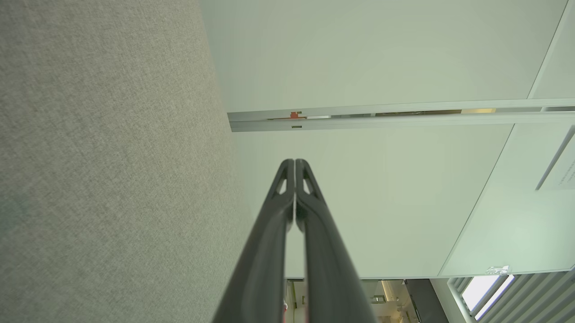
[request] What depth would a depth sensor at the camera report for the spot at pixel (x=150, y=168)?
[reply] ~20.0 centimetres
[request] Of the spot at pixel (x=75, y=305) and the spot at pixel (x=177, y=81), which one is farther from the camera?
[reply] The spot at pixel (x=177, y=81)
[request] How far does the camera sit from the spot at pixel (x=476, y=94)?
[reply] ~67.3 centimetres
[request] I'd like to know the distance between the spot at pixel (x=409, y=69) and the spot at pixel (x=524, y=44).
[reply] ~33.4 centimetres
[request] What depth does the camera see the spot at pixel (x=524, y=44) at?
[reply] ~59.0 centimetres
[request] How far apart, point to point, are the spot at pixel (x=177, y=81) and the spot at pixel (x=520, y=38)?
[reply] ~89.1 centimetres
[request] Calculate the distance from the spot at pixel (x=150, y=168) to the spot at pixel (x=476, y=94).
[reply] ~88.7 centimetres
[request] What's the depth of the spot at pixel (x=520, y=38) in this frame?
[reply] ~58.2 centimetres
